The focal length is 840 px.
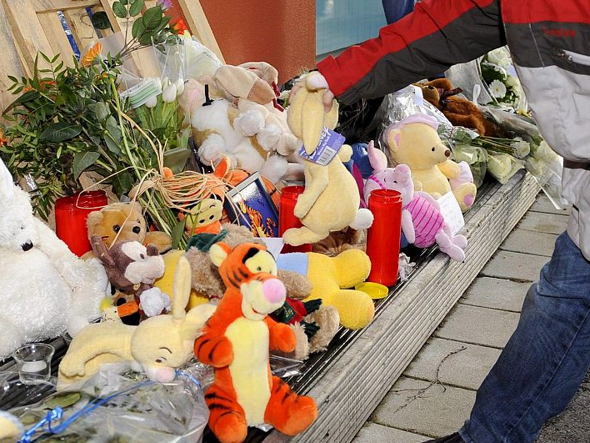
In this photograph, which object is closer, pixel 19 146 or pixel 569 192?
pixel 569 192

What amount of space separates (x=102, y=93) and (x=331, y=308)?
87cm

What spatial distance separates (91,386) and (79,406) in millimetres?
115

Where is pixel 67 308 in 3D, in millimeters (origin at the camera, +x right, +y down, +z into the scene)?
(-568, 217, 2062)

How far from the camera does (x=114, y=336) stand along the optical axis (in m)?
1.87

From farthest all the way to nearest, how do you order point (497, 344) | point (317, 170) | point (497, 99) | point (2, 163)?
1. point (497, 99)
2. point (497, 344)
3. point (317, 170)
4. point (2, 163)

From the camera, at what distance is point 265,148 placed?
268cm

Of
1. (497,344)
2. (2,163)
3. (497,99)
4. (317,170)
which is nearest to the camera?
(2,163)

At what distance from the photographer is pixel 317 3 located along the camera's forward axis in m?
5.76

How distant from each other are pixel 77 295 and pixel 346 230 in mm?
909

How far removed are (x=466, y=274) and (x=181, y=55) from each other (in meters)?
1.35

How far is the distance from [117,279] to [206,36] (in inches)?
61.5

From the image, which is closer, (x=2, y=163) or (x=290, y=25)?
(x=2, y=163)

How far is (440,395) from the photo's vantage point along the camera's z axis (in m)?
2.57

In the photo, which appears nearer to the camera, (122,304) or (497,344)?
(122,304)

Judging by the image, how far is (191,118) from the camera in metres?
2.78

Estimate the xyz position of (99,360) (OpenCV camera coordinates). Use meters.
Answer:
(-0.44, 0.31, 1.88)

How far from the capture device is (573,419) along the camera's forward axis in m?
2.54

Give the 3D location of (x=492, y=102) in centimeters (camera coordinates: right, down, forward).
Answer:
(101, -63, 447)

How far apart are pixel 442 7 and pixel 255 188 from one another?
3.01 ft

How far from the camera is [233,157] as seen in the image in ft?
9.03

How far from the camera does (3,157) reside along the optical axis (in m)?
2.34

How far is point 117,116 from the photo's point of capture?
2365mm
